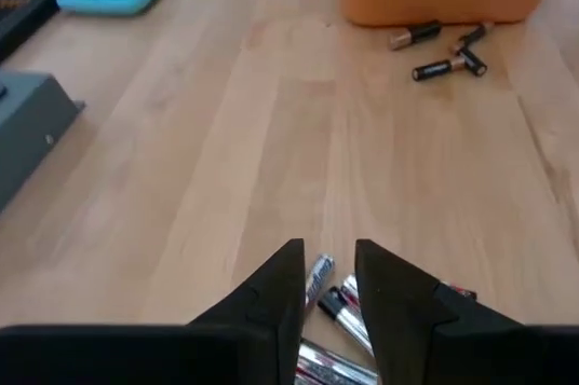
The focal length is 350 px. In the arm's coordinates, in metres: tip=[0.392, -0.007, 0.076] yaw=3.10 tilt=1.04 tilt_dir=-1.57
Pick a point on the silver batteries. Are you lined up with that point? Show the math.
Silver batteries: at (350, 321)
Where the gripper would land if lowered straight down: (336, 336)
Error right in the picture ≈ 0.007 m
Error up in the picture ≈ 0.004 m
Picture right, in the arm's axes = (cos(yaw), sin(yaw)) = (cos(3.10), sin(3.10)) = (-0.999, 0.042)
Picture up, in the arm's axes = (-sin(yaw), cos(yaw)) = (-0.042, -0.999)
Move = error right * picture right + error up * picture up = 0.007 * (-0.999, 0.042) + 0.004 * (-0.042, -0.999) = (-0.007, -0.004) m
Goal = tip + move = (0.392, -0.007) + (-0.007, -0.004) = (0.385, -0.011) m
Length of the move = sqrt((-0.007)^2 + (-0.004)^2) = 0.008 m
Lined up (within 0.02 m)? 0.008 < 0.02, so yes
